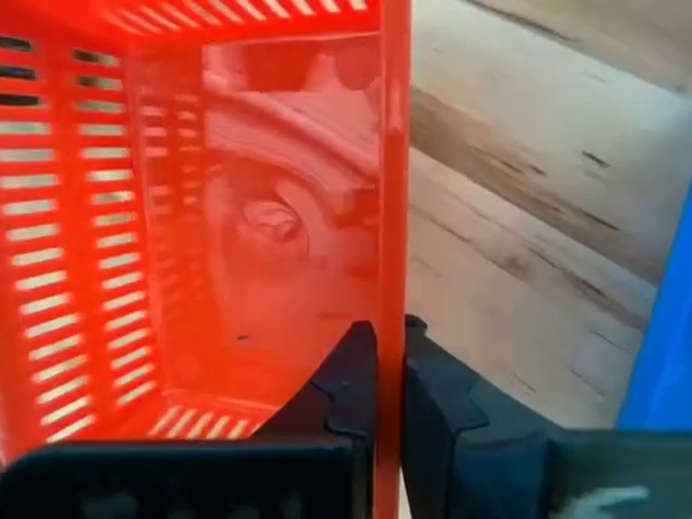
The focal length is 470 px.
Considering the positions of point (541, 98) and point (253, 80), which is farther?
point (253, 80)

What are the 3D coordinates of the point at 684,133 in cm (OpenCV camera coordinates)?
(8.7, -3.2, 12.1)

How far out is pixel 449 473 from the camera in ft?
0.208

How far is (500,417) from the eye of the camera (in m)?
0.064

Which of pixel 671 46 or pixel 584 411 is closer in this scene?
pixel 671 46

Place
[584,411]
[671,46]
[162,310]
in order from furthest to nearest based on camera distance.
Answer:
[162,310] → [584,411] → [671,46]

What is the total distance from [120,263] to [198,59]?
0.080 metres

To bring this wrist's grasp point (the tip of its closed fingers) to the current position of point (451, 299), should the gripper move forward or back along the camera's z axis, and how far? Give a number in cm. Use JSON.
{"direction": "forward", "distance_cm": 4.6}

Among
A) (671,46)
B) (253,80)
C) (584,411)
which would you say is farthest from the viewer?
(253,80)

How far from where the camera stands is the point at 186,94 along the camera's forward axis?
17.0 centimetres

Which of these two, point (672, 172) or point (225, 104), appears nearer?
point (672, 172)

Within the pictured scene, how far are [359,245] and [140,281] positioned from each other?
88 mm

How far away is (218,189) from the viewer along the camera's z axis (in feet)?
0.571

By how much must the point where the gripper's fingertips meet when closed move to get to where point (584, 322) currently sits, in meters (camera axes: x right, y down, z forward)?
(0.062, -0.001, 0.029)

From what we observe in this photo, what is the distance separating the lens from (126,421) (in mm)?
176

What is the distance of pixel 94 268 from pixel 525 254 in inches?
5.70

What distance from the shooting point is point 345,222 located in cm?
16.2

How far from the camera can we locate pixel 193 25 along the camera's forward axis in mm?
156

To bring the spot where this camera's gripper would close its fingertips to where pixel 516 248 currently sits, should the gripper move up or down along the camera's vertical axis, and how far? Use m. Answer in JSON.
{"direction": "up", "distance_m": 0.022}

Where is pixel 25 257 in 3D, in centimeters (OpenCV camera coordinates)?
(-9.9, -0.1, 14.1)

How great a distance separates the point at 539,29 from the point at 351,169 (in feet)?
0.223

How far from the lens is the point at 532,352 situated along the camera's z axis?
14.6 centimetres

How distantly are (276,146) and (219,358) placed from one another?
0.283ft

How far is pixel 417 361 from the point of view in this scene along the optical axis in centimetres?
8.3

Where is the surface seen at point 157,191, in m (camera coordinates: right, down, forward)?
(-0.073, -0.026, 0.179)

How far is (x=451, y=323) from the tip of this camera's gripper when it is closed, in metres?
0.054

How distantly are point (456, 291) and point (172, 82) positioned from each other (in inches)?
4.96
